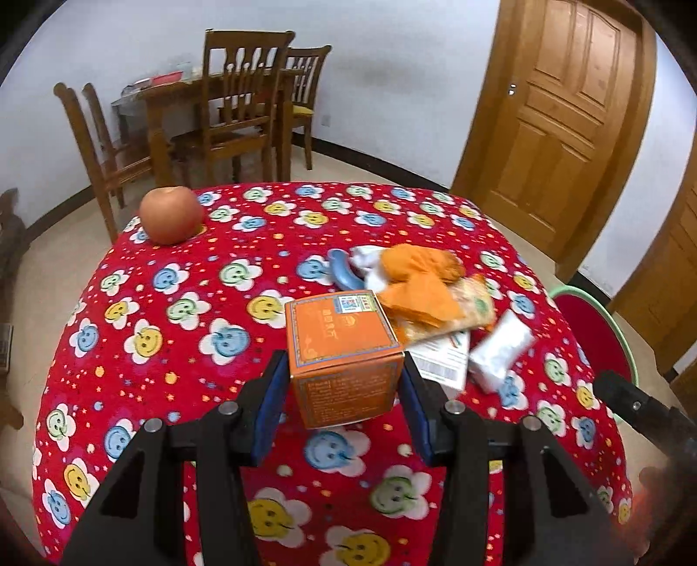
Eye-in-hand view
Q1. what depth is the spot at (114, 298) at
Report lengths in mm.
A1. 187 mm.

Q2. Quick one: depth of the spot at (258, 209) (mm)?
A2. 317 mm.

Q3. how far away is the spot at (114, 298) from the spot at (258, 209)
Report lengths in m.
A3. 0.203 m.

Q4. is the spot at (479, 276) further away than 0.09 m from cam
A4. Yes.

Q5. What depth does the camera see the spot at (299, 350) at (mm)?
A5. 98 mm.

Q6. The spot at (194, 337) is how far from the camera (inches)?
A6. 7.1 in.

